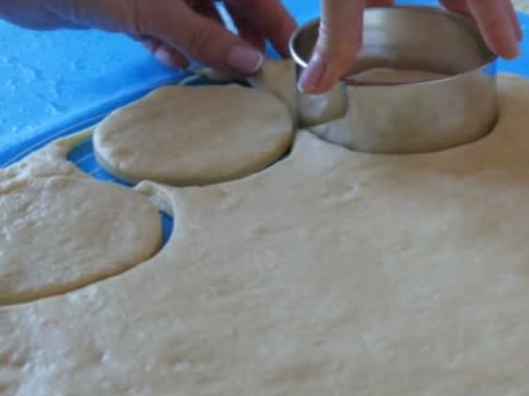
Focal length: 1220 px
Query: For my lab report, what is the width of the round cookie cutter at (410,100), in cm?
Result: Looks like 8.7 cm.
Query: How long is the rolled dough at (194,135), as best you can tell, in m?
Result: Roughly 0.089 m.
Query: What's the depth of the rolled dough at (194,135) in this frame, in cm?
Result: Looks like 54.9 cm.
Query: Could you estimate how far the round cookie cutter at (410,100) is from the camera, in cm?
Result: Approximately 52.0 cm.
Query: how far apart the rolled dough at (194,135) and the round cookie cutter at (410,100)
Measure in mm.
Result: Just about 103 mm.
